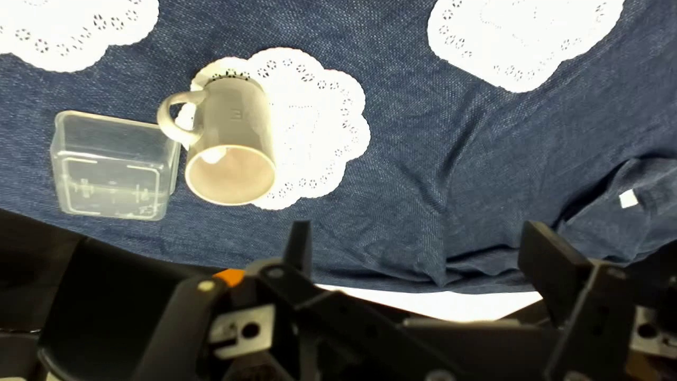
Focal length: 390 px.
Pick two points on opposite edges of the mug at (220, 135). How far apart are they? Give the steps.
Physical span: about 13.3 cm
Endpoints: (204, 87), (243, 204)
Span in the image = sqrt((243 - 204)^2 + (204 - 87)^2) = 123 px
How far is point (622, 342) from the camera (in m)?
0.082
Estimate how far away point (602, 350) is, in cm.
7.8
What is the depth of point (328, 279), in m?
0.856
